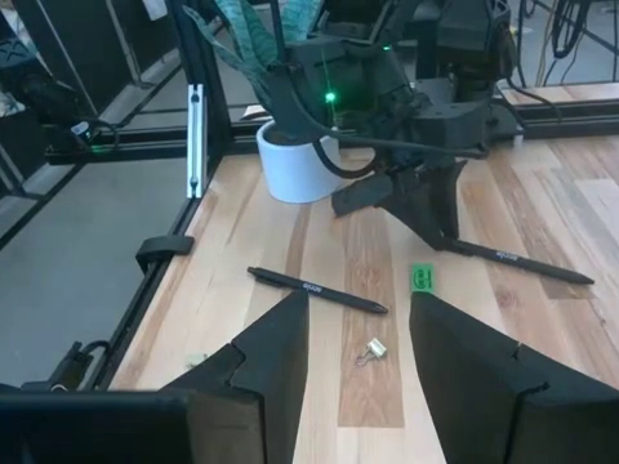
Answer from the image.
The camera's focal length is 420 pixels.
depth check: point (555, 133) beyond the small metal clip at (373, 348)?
Yes.
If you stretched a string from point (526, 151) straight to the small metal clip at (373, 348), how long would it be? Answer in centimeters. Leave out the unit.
37.6
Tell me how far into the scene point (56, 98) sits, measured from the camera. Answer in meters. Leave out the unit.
0.598
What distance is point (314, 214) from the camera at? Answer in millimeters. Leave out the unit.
488
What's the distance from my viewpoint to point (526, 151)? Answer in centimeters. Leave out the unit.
54.6
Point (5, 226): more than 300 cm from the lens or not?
No.
